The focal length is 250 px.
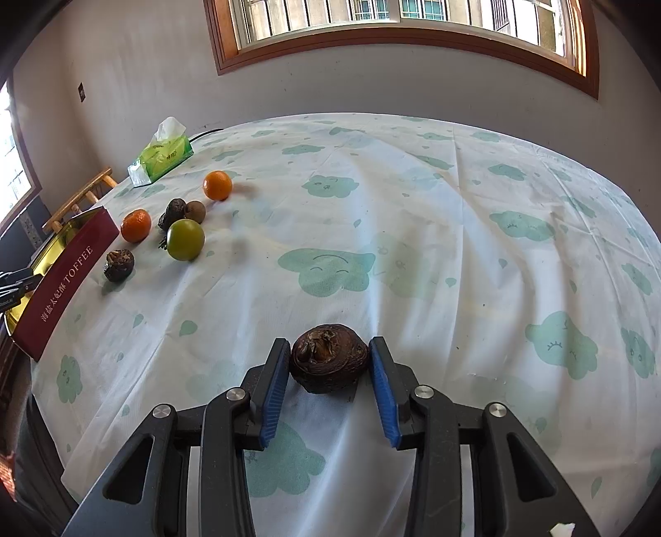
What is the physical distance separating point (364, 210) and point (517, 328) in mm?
151

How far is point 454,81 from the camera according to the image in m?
0.563

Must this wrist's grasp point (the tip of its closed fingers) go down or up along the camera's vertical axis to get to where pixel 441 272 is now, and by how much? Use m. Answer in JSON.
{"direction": "up", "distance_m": 0.042}

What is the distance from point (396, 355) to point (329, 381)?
39 millimetres

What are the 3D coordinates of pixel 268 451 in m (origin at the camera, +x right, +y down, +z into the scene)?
(-0.028, 0.080, 0.097)

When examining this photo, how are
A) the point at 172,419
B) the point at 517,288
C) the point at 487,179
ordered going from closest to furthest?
the point at 172,419, the point at 517,288, the point at 487,179

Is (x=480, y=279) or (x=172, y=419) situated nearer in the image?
(x=172, y=419)

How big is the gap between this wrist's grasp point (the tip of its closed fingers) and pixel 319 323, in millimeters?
20

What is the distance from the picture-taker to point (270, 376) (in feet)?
0.291

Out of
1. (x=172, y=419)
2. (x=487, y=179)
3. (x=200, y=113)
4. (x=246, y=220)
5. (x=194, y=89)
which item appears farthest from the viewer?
(x=200, y=113)

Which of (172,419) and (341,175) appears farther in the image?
(341,175)

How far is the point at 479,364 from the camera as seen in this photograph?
11.2 cm

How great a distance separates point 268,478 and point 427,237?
184 mm

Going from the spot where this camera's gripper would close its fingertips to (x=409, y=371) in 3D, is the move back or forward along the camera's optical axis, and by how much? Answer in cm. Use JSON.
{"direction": "back", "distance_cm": 3.4}

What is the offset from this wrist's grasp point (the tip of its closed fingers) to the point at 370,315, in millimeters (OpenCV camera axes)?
(22, -17, 12)

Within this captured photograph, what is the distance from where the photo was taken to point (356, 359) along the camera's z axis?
4.28 inches

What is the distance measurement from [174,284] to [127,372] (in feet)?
0.271

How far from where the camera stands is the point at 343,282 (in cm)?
16.1

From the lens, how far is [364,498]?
77 mm

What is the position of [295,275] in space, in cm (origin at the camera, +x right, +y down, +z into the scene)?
(-2.3, -0.3, 17.0)

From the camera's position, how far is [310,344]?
0.368 feet

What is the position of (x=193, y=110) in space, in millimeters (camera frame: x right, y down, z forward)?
(-703, -884, 962)

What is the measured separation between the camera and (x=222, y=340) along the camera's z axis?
0.141 meters

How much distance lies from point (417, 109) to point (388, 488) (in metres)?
0.951

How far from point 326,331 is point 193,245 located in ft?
0.466

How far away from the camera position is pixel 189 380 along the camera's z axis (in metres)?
0.124

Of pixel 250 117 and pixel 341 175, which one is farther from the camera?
pixel 250 117
